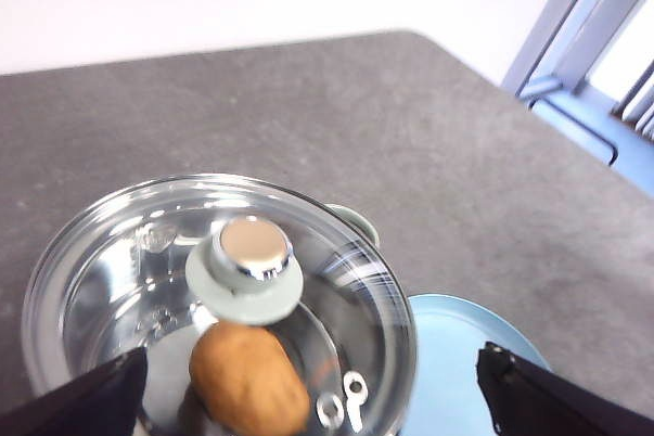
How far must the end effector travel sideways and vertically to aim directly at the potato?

42 mm to the left and 117 mm down

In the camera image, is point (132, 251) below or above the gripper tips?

Above

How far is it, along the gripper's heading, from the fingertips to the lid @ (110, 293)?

~198 mm

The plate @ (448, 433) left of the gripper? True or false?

False

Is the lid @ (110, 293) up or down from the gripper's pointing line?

Down

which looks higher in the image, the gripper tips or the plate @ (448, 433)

The gripper tips

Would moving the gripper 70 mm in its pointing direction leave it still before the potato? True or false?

True

